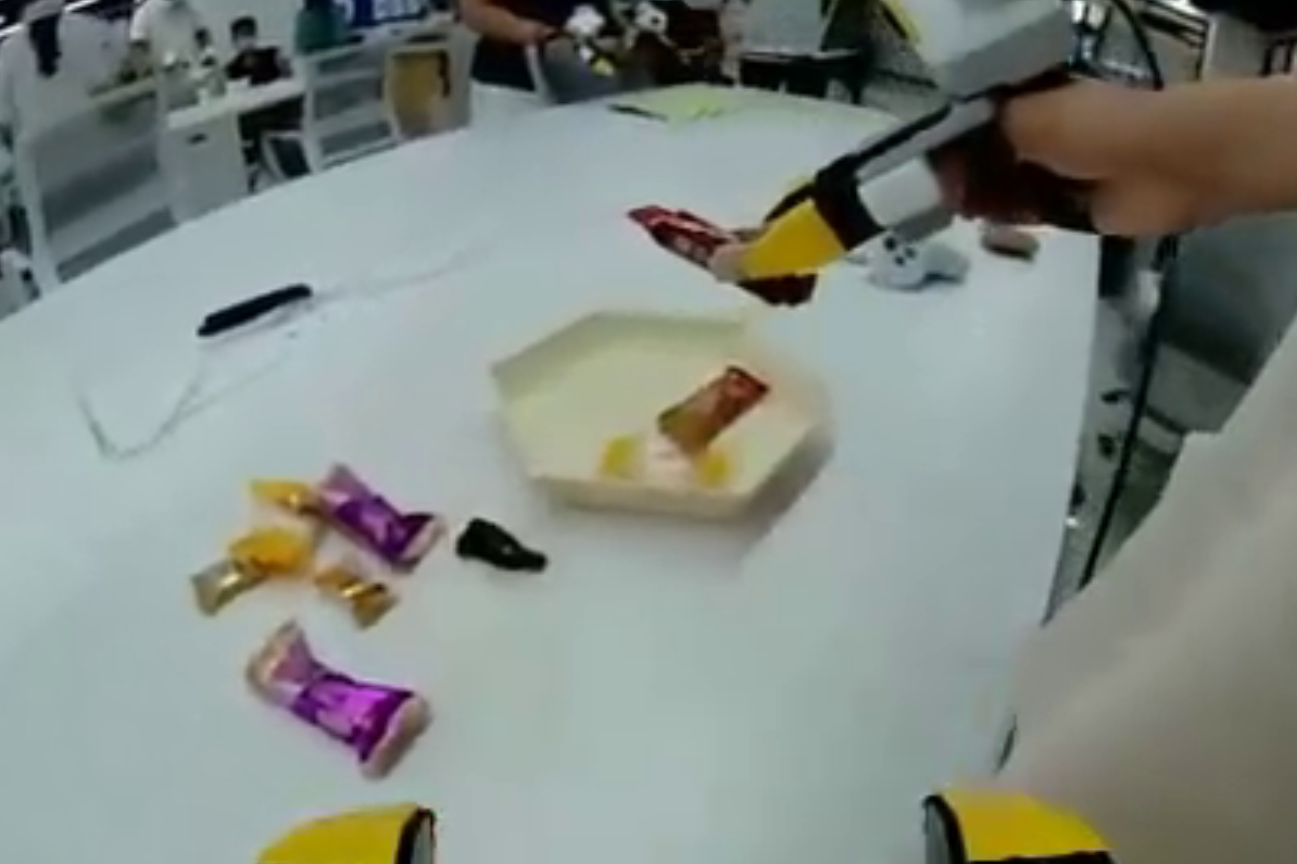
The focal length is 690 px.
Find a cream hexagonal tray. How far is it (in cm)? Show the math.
Pixel: (591, 386)
Endpoints: (501, 406), (830, 423)
Size in pixels = √((830 - 501)² + (423 - 406)²) = 329 px
Physical size ≈ 21.4 cm
Depth = focal length × physical size / size in pixels = 690 × 21.4 / 329 = 44.9 cm
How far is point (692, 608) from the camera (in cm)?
33.7
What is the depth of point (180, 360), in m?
0.508
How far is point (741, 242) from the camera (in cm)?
30.7
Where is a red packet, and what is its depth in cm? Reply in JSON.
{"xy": [685, 233], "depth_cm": 32.1}
